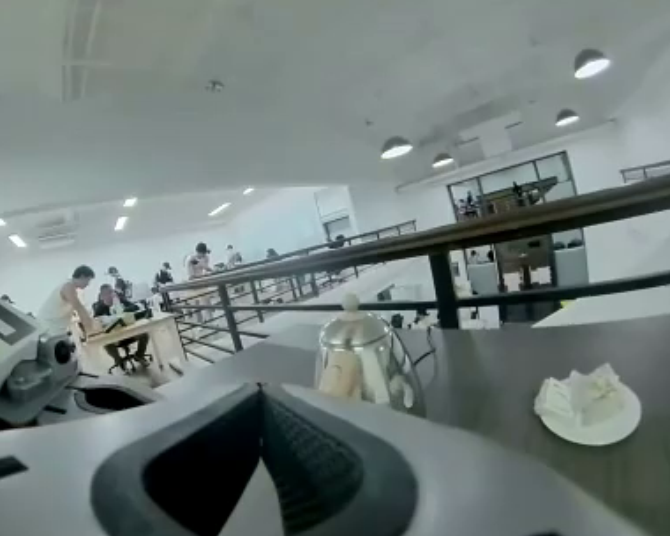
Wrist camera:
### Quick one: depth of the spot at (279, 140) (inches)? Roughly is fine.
155 in

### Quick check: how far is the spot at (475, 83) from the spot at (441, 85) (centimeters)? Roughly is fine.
71 cm

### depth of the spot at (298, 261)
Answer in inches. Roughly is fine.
47 in

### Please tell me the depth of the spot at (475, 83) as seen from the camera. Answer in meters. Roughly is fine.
4.32 m

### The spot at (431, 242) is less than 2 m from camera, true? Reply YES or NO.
YES

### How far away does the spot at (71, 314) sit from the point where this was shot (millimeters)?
1836 mm

